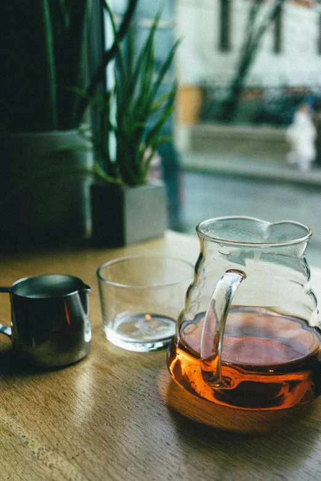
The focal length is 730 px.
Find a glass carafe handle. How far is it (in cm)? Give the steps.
Pixel: (217, 328)
Endpoints: (206, 383), (227, 270)
Size in pixels = √((227 - 206)² + (383 - 270)²) = 115 px
Physical size ≈ 8.4 cm
Depth = focal length · physical size / size in pixels = 730 · 8.4 / 115 = 53.3 cm
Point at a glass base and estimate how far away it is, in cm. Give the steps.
Pixel: (141, 332)
Endpoints: (106, 334), (174, 330)
Size in pixels = √((174 - 106)² + (334 - 330)²) = 68 px
Physical size ≈ 6.6 cm
Depth = focal length · physical size / size in pixels = 730 · 6.6 / 68 = 70.9 cm
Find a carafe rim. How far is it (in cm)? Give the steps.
Pixel: (251, 244)
Endpoints: (196, 229), (310, 235)
Size in pixels = √((310 - 196)² + (235 - 229)²) = 114 px
Physical size ≈ 9.3 cm
Depth = focal length · physical size / size in pixels = 730 · 9.3 / 114 = 59.6 cm
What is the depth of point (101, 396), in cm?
60.8
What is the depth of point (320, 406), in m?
0.59
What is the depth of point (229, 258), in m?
0.60
